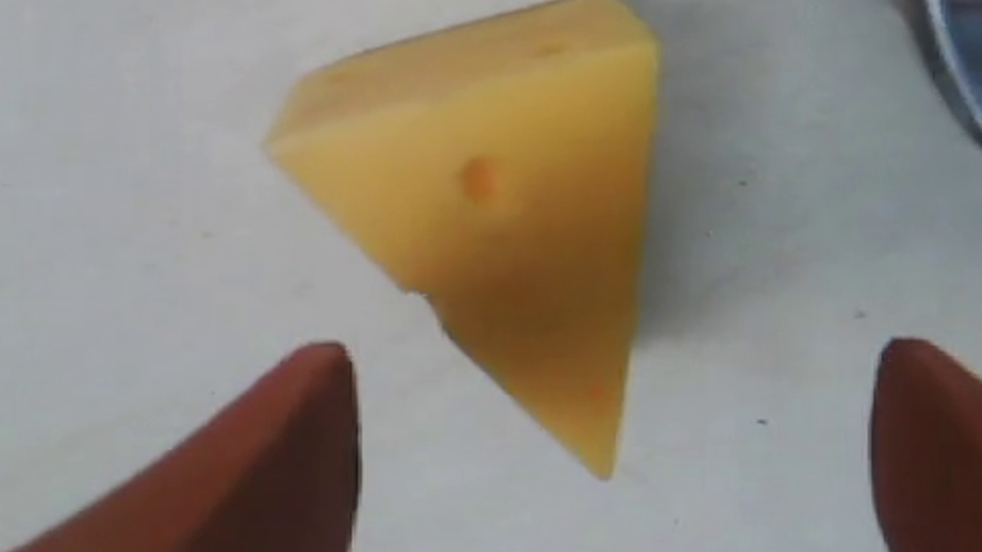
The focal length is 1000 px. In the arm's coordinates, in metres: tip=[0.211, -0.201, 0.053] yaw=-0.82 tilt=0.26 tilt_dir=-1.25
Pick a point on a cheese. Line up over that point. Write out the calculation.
Cheese: at (496, 187)
Going straight down, the gripper lands at: (579, 313)
Error right in the image ~ -0.011 m
Error up in the image ~ 0.021 m
Image right, in the arm's axes = (cos(yaw), sin(yaw)) = (cos(-0.82), sin(-0.82)) = (0.682, -0.731)
Image up, in the arm's axes = (-sin(yaw), cos(yaw)) = (0.731, 0.682)
Move = error right * image right + error up * image up = -0.011 * (0.682, -0.731) + 0.021 * (0.731, 0.682) = (0.008, 0.022) m
New position = tip + move = (0.211, -0.201) + (0.008, 0.022) = (0.219, -0.179) m
Distance to move = sqrt(0.008**2 + 0.022**2) = 0.023 m
Lined up to begin with (within 0.02 m)? 0.023 >= 0.02, so no
